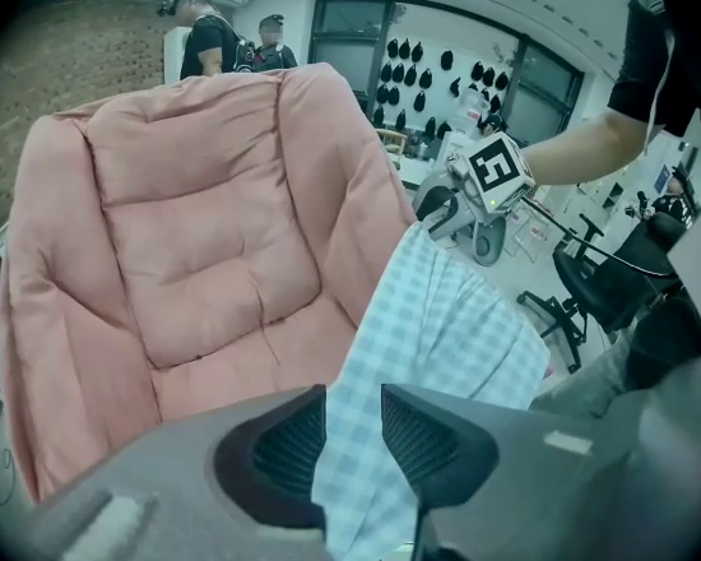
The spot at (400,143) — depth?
It's 161.5 centimetres away.

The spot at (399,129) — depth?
It's 225.3 centimetres away.

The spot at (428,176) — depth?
It's 29.9 centimetres away.

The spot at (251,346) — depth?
It's 32.6 centimetres away.

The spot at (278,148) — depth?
It's 32.6 centimetres away.

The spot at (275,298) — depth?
It's 35.2 centimetres away.

